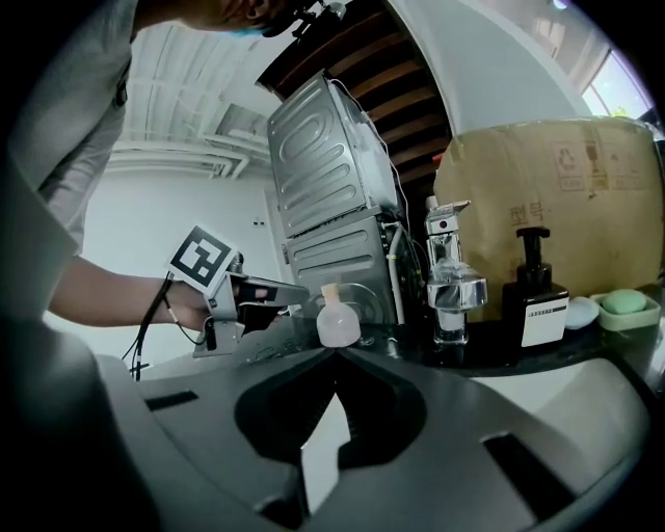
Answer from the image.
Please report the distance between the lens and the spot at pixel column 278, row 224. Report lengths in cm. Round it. Roughly 241 cm.
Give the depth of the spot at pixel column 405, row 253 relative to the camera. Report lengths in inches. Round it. Roughly 23 in.
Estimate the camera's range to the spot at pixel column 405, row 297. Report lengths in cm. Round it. Roughly 53 cm.
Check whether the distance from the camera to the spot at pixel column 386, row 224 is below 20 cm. No.
